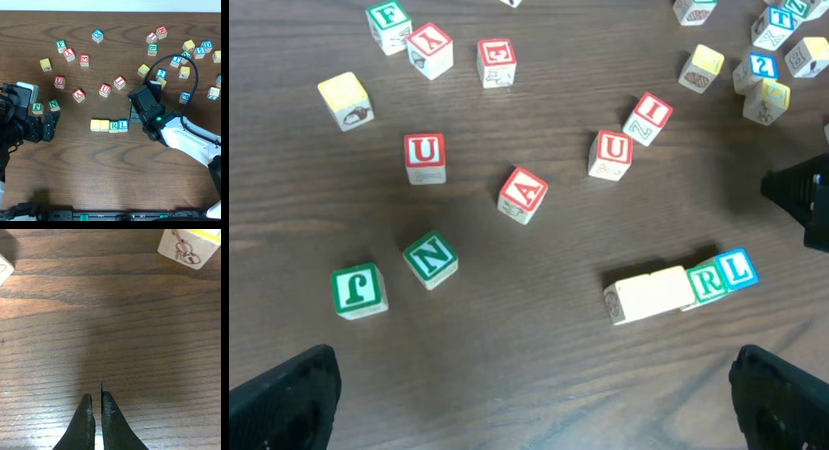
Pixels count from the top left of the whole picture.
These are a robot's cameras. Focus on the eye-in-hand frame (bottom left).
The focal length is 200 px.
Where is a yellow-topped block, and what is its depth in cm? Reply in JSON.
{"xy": [193, 244], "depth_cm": 10.8}
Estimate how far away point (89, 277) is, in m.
0.135
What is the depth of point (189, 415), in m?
0.118
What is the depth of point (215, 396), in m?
0.117
